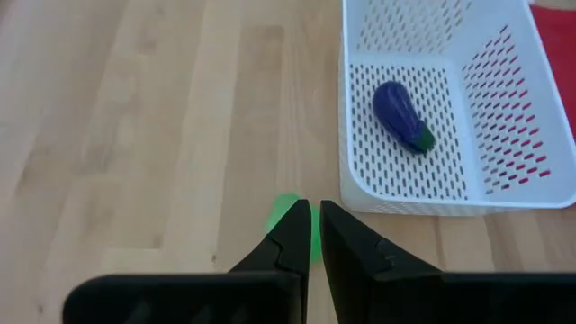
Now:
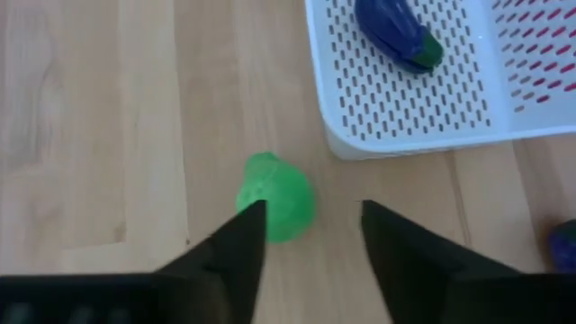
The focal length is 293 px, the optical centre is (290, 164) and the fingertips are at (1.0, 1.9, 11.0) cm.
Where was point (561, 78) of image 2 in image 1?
[517, 173]
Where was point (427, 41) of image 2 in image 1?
[423, 131]
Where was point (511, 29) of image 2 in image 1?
[485, 133]
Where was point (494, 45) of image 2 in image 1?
[473, 143]
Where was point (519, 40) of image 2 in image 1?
[490, 142]
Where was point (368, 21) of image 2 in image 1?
[382, 110]
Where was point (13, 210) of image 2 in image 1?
[74, 206]
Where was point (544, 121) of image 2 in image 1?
[509, 199]
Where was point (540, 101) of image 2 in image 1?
[504, 187]
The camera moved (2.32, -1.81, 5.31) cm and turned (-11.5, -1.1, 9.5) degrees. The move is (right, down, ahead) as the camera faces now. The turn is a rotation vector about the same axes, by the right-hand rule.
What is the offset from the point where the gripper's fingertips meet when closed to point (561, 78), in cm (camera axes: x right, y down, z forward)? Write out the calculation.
Same point in image 1: (517, 173)
Lens distortion: small
Corrected for the turn = (517, 173) rotated by (11.5, 1.1, -9.5) degrees = (526, 74)
Disparity in x = 526 − 561 = -35 px
Pixels from centre = 526 − 290 = 236 px
Depth = (focal length × move right − pixels from centre × move ahead) ÷ disparity = (293 × 2.32 − 236 × 5.31) ÷ (-35) = (679.76 − 1253.16) ÷ (-35) = -573.4 ÷ (-35) = 16.4 cm
Right of the camera ≈ 15.4 cm
Down from the camera ≈ -4.9 cm
From the fingertips = (right, down, depth) − fingertips = (15.4, -4.9, 16.4) − (1.0, 1.9, 11.0) = (14.4, -6.8, 5.4) cm
Between the fingers? no
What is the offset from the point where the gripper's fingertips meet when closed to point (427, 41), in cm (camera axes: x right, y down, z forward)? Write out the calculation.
Same point in image 1: (423, 131)
Lens distortion: small
Corrected for the turn = (423, 131) rotated by (11.5, 1.1, -9.5) degrees = (424, 45)
Disparity in y = 45 − 41 = 4 px, too small to triangulate
Estimated depth ≈ 18.8 cm
Right of the camera ≈ 8.9 cm
Down from the camera ≈ -8.0 cm
From the fingertips = (right, down, depth) − fingertips = (8.9, -8.0, 18.8) − (1.0, 1.9, 11.0) = (7.9, -9.9, 7.8) cm
Between the fingers? no
